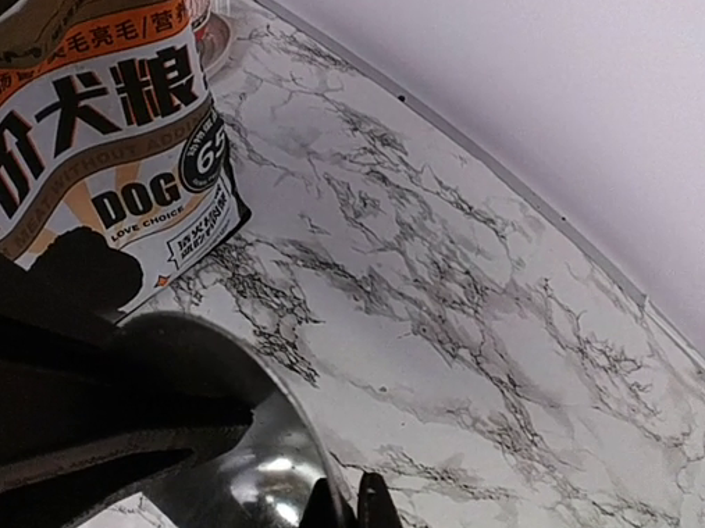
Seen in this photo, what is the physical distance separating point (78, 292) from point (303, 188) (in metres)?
0.259

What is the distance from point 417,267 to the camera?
456 millimetres

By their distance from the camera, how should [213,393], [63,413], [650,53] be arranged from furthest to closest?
[650,53] > [213,393] > [63,413]

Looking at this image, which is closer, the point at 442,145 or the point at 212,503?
the point at 212,503

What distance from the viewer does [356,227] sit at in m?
0.466

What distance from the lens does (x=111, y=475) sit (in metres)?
0.085

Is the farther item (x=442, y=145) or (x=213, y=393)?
(x=442, y=145)

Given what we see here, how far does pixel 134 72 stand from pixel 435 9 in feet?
1.343

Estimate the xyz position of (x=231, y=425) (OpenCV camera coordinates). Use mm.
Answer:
(-26, 35, 97)

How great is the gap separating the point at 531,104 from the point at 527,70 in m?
0.041

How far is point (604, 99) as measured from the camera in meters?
0.421

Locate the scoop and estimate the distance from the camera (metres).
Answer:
(242, 480), 0.127 metres

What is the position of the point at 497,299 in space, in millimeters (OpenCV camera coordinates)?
(142, 35, 455)

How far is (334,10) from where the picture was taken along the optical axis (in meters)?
0.600

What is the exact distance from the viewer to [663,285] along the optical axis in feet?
1.597

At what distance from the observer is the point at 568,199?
20.79 inches

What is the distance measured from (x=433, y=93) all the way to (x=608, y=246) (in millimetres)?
289

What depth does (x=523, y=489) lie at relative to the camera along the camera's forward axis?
14.42 inches

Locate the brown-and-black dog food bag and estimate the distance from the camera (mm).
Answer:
(77, 132), 217 mm
